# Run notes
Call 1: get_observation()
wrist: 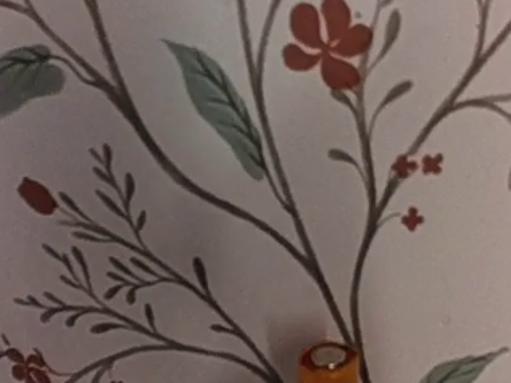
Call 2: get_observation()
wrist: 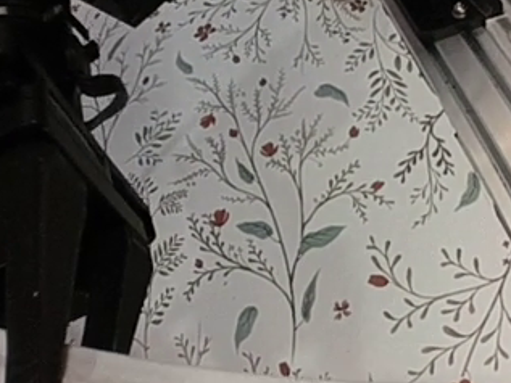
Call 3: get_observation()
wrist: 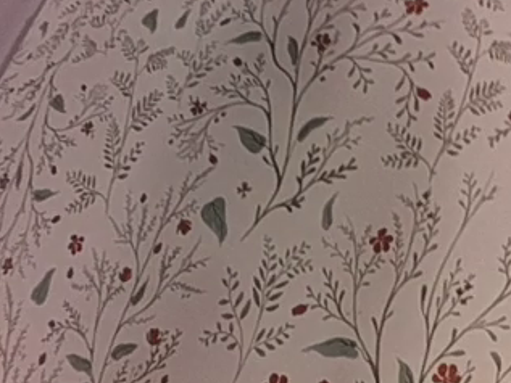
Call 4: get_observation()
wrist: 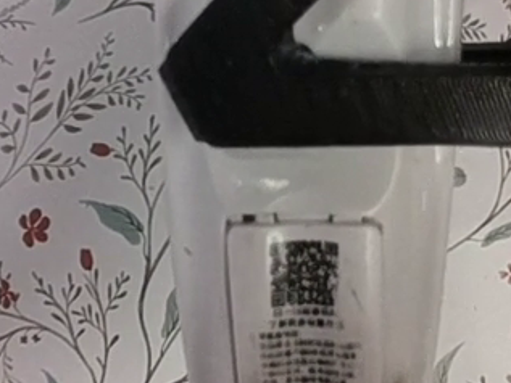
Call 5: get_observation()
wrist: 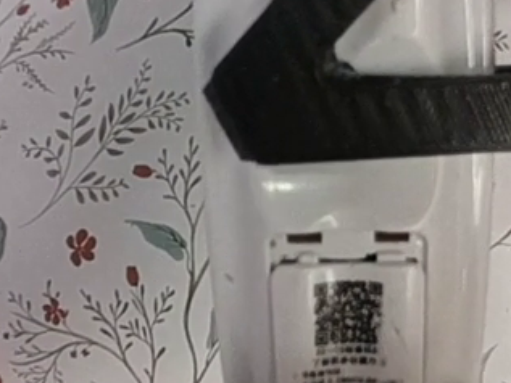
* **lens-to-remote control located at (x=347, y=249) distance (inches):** 3
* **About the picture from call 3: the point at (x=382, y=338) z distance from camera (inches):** 11
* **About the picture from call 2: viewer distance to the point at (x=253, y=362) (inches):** 12
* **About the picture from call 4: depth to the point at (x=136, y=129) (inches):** 10
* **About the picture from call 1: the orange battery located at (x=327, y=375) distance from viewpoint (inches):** 3
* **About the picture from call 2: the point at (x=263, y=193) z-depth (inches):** 14
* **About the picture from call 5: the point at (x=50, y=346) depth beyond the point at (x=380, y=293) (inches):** 7
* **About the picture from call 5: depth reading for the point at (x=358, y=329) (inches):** 3
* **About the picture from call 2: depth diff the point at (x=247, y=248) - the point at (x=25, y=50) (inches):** 8
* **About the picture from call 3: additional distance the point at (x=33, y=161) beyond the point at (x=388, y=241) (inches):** 7
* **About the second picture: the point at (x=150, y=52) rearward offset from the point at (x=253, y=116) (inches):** 3
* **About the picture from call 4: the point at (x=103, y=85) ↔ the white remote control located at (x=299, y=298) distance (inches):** 7
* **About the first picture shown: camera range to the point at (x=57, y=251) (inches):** 4
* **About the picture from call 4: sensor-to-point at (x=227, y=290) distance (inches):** 3
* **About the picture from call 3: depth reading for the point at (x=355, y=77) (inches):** 14
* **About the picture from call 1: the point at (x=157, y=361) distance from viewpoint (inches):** 5
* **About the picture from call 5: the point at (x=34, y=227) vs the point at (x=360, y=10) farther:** point at (x=34, y=227)
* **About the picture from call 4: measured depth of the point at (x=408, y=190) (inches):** 3
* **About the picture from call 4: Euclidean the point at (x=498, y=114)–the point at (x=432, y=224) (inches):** 1
